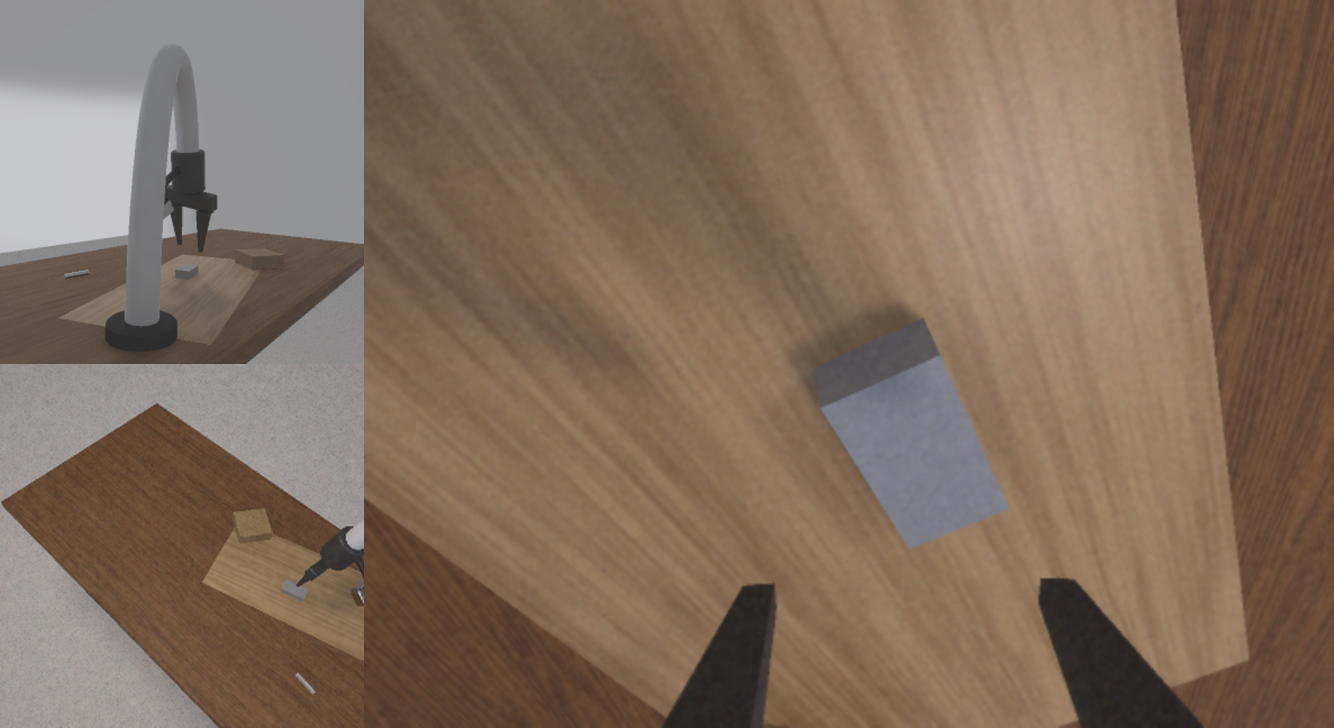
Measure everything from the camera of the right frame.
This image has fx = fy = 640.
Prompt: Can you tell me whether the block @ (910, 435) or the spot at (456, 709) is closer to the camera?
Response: block @ (910, 435)

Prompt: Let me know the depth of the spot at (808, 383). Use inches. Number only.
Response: 6.6

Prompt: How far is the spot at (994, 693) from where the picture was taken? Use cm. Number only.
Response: 27.2

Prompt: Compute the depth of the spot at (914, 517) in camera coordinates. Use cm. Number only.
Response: 17.7

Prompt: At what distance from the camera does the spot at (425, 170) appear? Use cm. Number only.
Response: 12.6

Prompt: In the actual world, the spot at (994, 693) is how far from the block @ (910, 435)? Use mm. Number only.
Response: 171

